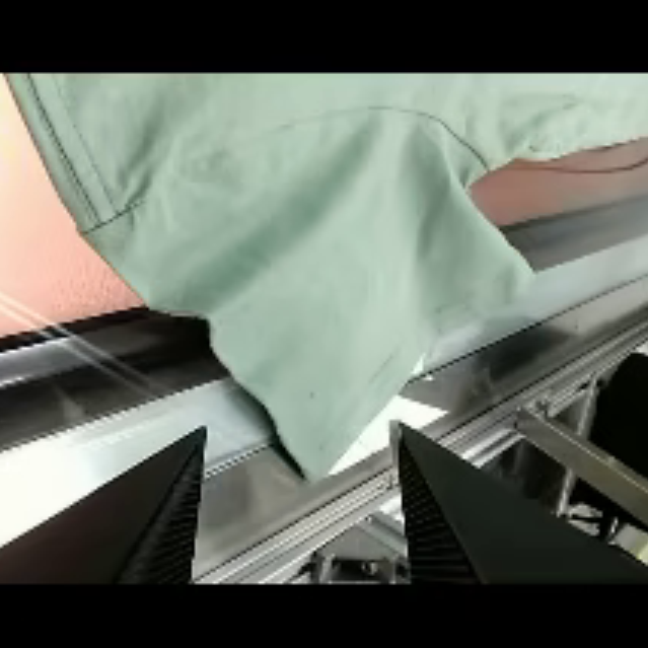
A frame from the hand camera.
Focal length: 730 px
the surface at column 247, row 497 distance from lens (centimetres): 32.7
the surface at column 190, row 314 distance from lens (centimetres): 28.3
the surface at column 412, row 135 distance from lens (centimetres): 34.8
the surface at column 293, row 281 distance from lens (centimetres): 30.8
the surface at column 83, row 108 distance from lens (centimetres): 22.7
